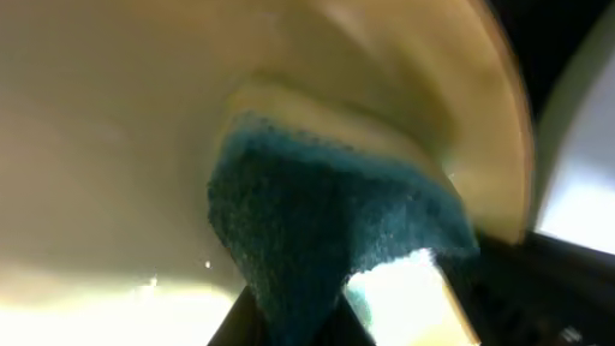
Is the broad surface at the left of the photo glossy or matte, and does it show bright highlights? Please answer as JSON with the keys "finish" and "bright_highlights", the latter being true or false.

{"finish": "glossy", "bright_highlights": true}

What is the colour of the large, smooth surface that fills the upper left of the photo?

The surface is a tan or beige colour.

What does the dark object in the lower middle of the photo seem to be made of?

It seems to be made of a soft, fibrous material, such as a scouring pad.

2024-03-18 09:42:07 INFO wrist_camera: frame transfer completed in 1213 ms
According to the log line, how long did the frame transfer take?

1213 ms

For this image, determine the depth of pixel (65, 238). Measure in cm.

7.6

